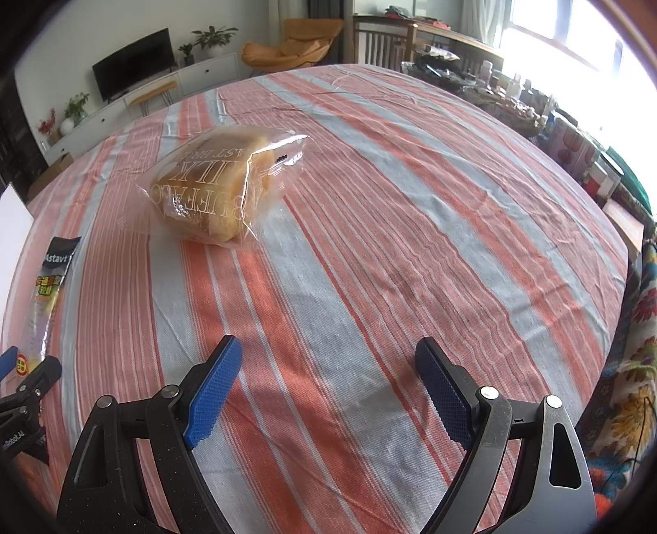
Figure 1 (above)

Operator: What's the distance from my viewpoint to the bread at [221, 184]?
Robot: About 12.4cm
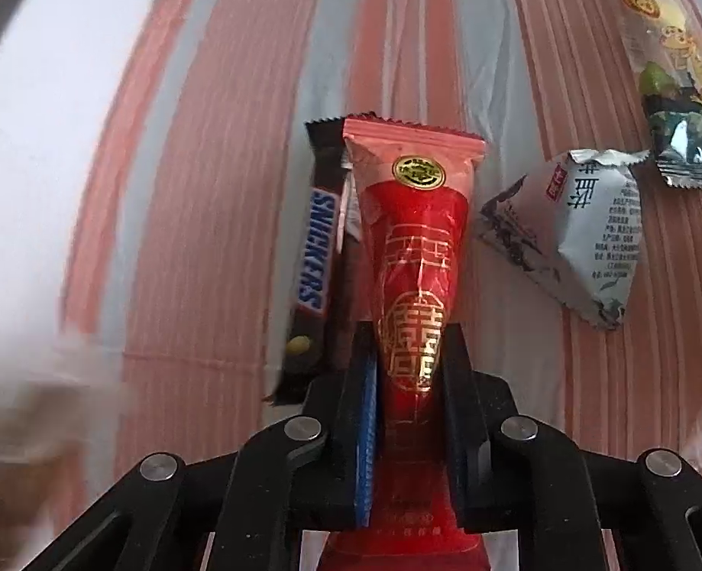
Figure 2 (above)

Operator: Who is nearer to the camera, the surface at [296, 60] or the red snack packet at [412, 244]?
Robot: The red snack packet at [412, 244]
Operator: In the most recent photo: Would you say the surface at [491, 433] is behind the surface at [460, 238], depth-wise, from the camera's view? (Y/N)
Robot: N
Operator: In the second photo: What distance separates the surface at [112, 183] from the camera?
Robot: About 25.7cm
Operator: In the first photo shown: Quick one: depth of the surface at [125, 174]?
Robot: About 22.8cm
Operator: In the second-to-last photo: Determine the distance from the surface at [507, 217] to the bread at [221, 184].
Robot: About 21.6cm
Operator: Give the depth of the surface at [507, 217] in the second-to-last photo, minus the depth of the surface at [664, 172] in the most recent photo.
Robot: 5.3cm
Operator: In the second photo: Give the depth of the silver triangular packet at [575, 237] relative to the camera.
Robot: About 11.6cm
